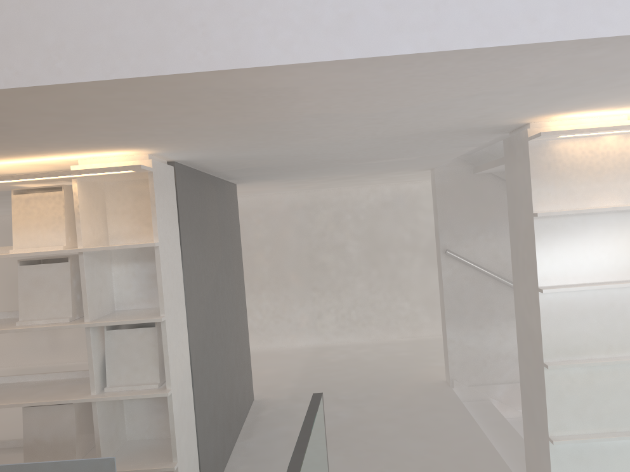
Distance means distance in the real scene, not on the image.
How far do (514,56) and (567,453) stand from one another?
1899mm

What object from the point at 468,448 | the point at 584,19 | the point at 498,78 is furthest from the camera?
the point at 468,448

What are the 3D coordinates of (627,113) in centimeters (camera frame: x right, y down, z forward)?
(135, -53, 242)

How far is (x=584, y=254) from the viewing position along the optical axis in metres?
2.44

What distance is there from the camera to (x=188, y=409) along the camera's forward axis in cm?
276

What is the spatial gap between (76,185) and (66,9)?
135 cm

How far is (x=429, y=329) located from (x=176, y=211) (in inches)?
177

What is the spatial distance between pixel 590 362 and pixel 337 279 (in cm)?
432

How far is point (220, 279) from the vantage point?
12.3 ft

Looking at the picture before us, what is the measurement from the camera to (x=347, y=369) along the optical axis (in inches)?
216

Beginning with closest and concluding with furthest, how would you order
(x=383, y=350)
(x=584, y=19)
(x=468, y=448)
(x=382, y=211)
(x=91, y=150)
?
(x=584, y=19) → (x=91, y=150) → (x=468, y=448) → (x=383, y=350) → (x=382, y=211)

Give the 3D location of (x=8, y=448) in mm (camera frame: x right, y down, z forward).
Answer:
(-1549, 1075, 2853)

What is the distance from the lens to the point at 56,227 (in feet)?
8.42

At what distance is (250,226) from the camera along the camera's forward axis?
21.8ft

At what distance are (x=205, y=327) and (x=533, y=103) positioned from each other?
212cm

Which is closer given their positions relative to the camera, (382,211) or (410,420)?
(410,420)

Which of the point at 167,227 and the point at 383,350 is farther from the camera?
the point at 383,350

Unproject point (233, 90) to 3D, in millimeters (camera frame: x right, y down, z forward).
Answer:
(-211, -378, 1461)

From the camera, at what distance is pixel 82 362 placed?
22.0 feet

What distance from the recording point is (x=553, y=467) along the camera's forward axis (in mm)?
2475

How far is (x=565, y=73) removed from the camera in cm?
156

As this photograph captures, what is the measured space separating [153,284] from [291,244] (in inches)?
152
